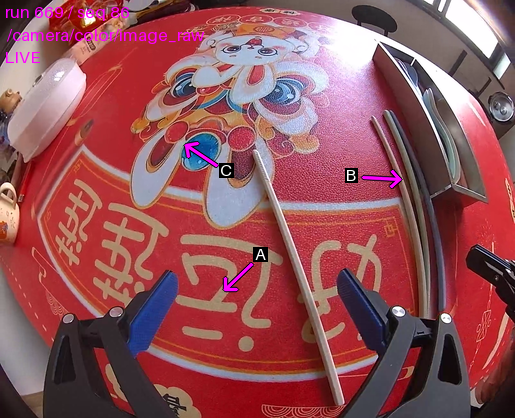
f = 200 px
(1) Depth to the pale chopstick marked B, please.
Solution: Roughly 14.6cm from the viewpoint.
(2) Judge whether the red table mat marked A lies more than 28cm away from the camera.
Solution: No.
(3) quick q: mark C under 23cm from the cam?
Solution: Yes.
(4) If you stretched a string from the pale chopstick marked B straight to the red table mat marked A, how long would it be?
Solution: It comes to 17.6cm.
